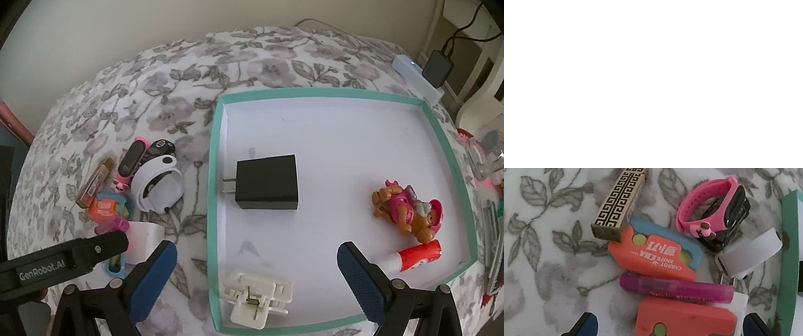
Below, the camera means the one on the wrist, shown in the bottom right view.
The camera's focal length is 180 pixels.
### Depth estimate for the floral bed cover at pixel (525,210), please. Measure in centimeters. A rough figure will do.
Approximately 13 cm

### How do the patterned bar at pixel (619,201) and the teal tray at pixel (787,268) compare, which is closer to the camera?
The patterned bar

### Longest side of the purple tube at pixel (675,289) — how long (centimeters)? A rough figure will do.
Approximately 8 cm

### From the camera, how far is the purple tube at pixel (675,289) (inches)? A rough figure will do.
Approximately 5 in

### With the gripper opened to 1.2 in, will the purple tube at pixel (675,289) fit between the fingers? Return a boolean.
True

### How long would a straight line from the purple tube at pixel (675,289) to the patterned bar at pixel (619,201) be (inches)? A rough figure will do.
Approximately 3 in

